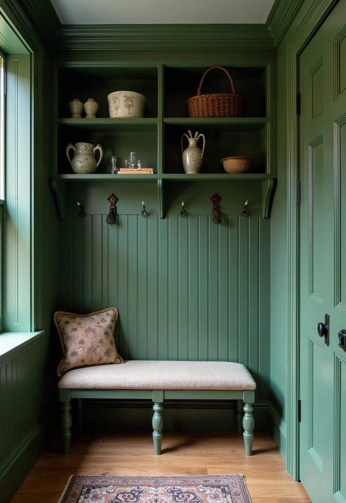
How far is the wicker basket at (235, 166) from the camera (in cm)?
259.8
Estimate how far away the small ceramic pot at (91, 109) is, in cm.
267.2
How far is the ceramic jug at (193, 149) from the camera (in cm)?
263.5
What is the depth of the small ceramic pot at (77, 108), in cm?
268.6
